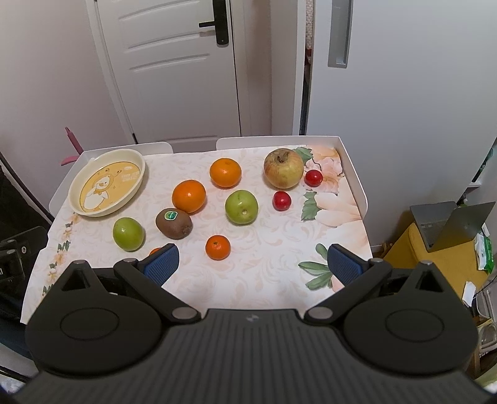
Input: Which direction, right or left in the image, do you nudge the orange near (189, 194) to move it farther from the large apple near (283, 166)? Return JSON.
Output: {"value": "left"}
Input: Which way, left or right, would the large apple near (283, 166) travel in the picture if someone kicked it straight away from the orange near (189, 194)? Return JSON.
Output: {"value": "right"}
